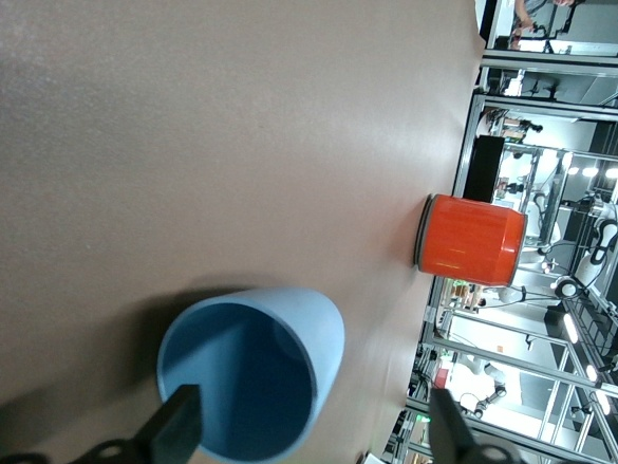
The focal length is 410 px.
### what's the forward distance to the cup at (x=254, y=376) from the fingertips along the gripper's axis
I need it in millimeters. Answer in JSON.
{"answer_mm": 75}

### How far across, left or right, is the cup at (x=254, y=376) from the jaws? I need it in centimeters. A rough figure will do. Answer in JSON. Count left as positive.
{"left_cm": 4}

